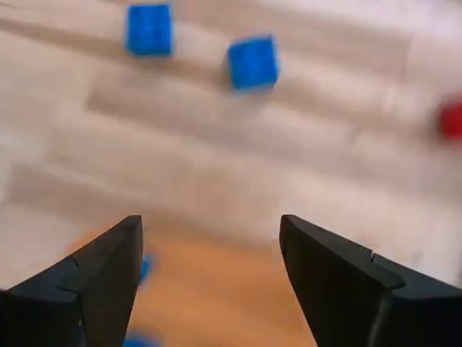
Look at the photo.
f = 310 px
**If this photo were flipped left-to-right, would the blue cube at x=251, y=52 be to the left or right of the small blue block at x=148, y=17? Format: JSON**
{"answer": "left"}

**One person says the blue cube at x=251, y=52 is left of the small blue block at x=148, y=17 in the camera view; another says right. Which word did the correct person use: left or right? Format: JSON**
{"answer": "right"}

